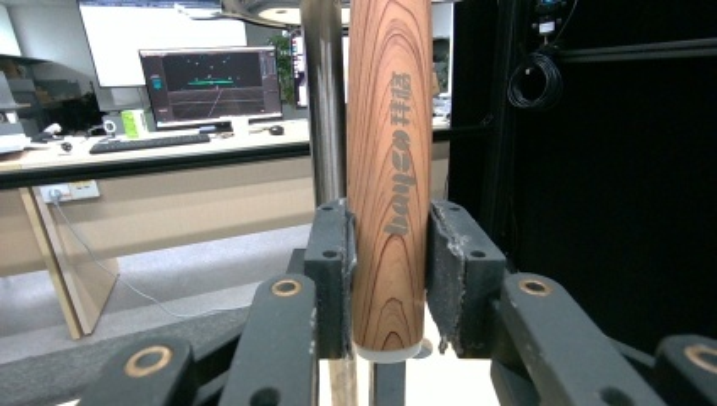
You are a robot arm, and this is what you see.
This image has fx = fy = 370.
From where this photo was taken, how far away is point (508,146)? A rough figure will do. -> 1.3 meters
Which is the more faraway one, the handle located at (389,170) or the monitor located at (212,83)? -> The monitor
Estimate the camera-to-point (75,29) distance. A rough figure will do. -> 4.2 meters
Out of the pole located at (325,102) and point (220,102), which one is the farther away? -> Point (220,102)
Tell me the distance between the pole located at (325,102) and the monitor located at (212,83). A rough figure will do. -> 2.1 meters
